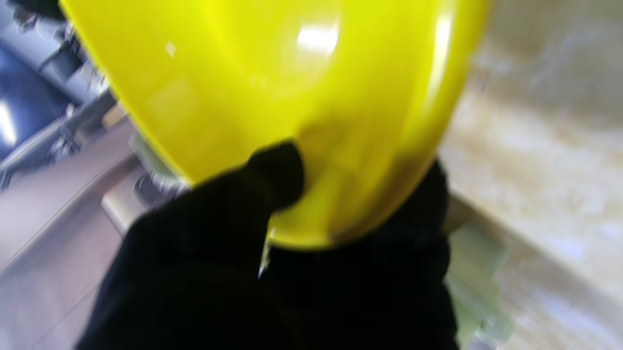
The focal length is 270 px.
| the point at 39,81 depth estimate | 242.3 cm |
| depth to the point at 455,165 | 20.5 cm |
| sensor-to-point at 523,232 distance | 19.8 cm |
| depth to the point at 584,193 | 14.0 cm |
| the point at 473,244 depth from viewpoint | 23.1 cm |
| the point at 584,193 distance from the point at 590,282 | 9.0 cm |
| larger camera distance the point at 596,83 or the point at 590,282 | the point at 590,282 |
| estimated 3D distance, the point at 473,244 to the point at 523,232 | 4.0 cm |
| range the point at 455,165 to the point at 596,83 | 10.4 cm |
